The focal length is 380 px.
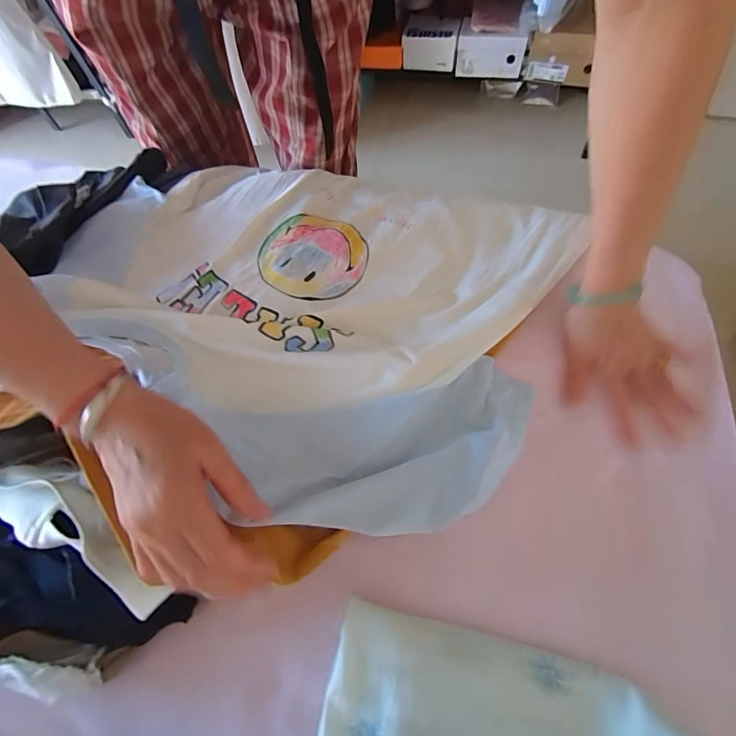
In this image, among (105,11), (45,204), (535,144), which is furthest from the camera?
(535,144)

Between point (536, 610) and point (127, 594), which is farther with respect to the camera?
point (536, 610)

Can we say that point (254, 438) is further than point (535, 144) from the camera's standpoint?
No

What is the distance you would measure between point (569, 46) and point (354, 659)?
1.448 metres

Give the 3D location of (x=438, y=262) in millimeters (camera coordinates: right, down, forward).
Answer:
(86, -128, 459)

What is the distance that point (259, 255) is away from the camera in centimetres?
45.1

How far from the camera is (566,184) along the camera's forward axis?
1321 mm

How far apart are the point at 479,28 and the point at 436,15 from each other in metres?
0.150

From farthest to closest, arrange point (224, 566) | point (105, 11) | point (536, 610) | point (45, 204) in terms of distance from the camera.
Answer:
point (45, 204) → point (105, 11) → point (536, 610) → point (224, 566)

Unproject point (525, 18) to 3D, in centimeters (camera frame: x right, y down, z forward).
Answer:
(43.5, -96.7, 104.6)

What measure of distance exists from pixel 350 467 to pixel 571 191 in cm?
140.1

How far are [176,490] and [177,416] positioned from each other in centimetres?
5.0

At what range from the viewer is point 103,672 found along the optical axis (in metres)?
0.289

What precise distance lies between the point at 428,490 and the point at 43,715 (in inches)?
14.20

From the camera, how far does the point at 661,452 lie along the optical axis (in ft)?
1.214

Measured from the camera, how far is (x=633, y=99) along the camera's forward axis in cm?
25.9

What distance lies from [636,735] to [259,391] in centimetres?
37.5

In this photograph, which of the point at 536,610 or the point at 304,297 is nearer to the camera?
the point at 536,610

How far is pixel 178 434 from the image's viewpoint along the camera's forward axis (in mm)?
241

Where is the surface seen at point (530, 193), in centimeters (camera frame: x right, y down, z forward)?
(59.5, -64.0, 138.3)

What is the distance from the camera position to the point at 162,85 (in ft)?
1.706

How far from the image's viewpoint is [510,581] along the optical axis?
1.052 feet

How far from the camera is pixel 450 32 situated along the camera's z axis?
3.719ft
